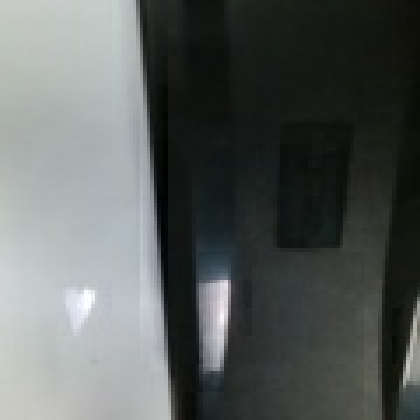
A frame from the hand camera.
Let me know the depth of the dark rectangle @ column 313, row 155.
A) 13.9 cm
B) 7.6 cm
B) 7.6 cm
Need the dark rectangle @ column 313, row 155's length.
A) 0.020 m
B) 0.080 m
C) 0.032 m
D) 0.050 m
A) 0.020 m
